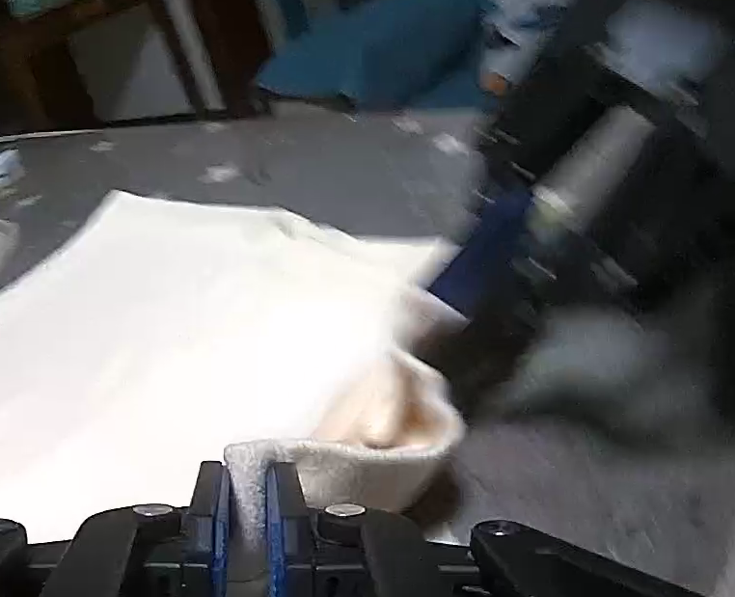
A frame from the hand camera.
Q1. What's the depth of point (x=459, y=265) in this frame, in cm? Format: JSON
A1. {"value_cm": 21.7}

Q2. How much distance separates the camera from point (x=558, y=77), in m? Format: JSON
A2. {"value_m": 0.224}

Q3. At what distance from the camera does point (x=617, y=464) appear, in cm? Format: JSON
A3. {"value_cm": 20.3}

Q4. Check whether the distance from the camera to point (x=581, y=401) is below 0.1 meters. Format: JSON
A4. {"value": false}

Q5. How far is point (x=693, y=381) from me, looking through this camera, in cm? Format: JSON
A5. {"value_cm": 22.1}

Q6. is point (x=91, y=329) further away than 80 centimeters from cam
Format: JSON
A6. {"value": false}

